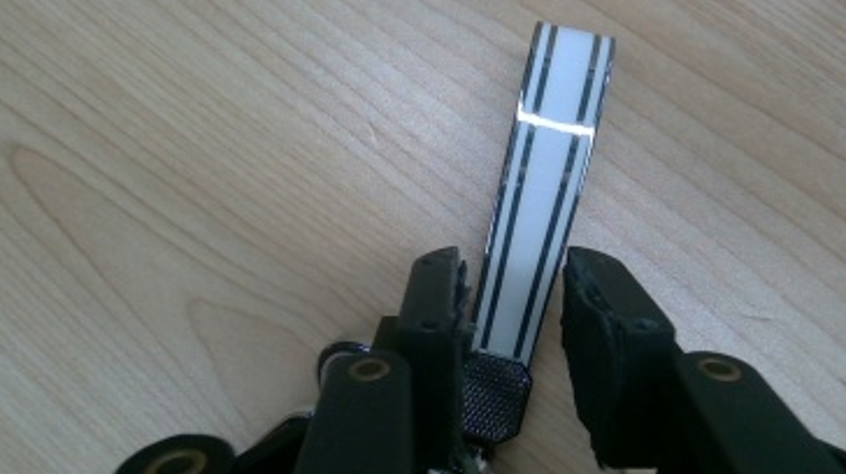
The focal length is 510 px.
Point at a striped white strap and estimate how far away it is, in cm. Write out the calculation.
Position in the image: (568, 70)
Edges: (498, 357), (577, 32)
Apparent size = sqrt((577 - 498)^2 + (357 - 32)^2) = 334 px
Actual size: about 6.6 cm
Distance = focal length * actual size / apparent size = 510 * 6.6 / 334 = 10.1 cm
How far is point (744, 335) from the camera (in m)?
0.114
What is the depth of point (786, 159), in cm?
11.8
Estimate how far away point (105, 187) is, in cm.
11.8
